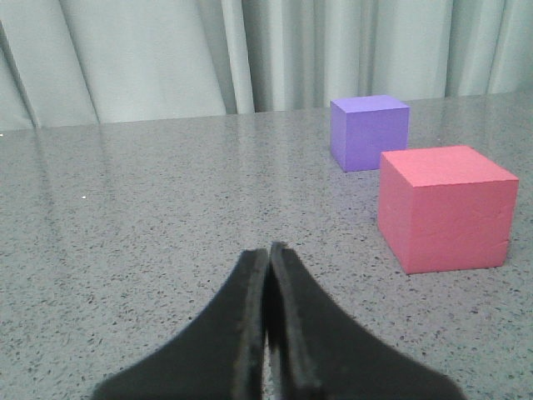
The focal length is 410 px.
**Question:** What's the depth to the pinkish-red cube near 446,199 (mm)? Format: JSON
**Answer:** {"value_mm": 230}

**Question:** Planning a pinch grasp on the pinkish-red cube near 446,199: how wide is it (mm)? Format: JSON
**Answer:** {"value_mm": 83}

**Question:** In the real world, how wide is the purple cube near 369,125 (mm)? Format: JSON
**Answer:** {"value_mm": 77}

